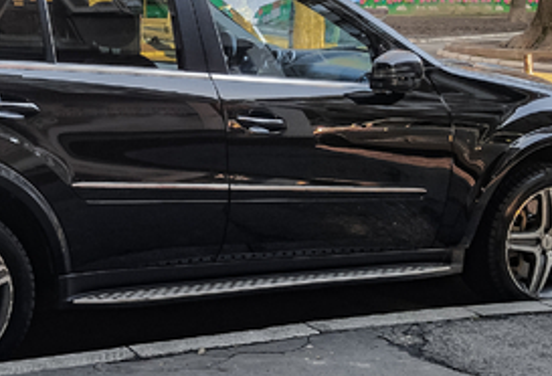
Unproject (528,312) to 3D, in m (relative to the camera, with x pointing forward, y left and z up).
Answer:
(5.23, -1.21, -0.60)

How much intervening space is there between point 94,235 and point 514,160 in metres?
2.15

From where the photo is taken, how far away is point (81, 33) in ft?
14.1

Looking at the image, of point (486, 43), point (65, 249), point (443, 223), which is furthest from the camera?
point (486, 43)

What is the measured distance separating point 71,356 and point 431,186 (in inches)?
74.6

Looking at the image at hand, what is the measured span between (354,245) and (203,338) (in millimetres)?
868

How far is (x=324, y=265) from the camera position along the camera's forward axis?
4896mm

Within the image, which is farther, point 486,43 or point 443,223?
point 486,43

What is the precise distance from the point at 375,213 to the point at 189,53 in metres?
1.18

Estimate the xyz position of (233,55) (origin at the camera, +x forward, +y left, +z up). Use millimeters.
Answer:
(4612, 190, 590)

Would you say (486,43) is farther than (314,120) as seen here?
Yes

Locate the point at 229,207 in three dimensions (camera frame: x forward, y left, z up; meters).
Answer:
(4.53, 0.20, -0.08)

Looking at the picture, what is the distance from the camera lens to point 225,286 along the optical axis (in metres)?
4.60

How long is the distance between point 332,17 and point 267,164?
856mm

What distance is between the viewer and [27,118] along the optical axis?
409cm

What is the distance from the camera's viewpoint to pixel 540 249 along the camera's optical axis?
548 centimetres

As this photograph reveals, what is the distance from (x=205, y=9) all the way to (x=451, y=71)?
1312 millimetres

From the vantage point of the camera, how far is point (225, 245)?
458 centimetres

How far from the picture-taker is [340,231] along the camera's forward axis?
4.87 metres

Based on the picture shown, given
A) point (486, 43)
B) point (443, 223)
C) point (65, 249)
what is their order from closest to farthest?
point (65, 249) < point (443, 223) < point (486, 43)

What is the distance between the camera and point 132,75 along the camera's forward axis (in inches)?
171

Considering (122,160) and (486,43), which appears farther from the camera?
(486,43)

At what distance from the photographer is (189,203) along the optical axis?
14.6ft
